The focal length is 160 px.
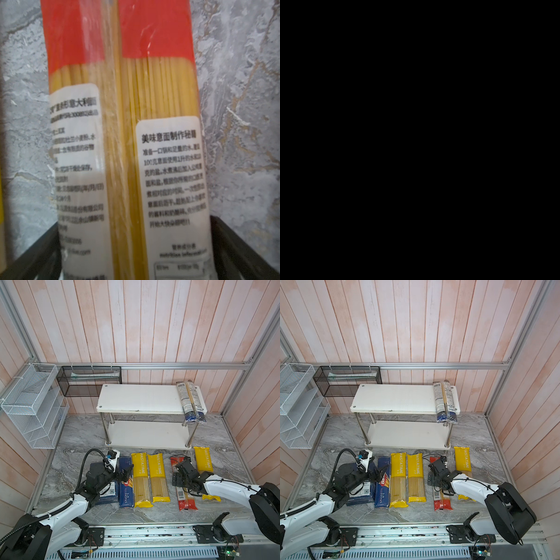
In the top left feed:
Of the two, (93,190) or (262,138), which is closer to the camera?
(93,190)

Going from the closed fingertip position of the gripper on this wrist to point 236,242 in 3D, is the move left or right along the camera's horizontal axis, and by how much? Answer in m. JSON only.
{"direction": "right", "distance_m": 0.047}

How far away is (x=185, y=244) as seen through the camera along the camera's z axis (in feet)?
0.225

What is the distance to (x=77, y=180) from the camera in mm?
66

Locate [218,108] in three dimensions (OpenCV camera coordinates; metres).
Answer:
(0.050, -0.019, 0.101)

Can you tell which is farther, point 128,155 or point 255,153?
point 255,153

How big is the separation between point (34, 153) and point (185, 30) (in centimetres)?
11.4

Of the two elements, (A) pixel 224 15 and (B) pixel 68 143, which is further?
(A) pixel 224 15

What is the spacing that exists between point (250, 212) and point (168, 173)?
0.069m

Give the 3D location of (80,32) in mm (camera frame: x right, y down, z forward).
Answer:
(-27, -46, 70)

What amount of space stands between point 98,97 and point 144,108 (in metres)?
0.020

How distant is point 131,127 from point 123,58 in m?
0.030

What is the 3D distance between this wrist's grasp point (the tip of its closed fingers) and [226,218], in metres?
0.057

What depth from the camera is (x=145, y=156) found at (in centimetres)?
6.9

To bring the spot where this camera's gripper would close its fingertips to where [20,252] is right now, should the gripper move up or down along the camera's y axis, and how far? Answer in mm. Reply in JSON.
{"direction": "down", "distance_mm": 21}

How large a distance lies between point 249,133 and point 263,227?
0.054 m

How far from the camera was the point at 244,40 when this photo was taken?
0.102m

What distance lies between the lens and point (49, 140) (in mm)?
104

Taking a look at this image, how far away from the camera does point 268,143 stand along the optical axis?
9.9 cm

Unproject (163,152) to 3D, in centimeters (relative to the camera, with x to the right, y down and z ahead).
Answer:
(1.0, 0.5, 7.0)

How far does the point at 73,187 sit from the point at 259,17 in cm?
14.6

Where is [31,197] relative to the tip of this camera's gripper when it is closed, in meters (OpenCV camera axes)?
(-0.069, -0.013, 0.008)

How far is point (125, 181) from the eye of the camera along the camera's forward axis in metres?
0.067

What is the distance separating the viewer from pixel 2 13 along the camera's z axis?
10.8 centimetres

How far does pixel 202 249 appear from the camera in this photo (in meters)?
0.070
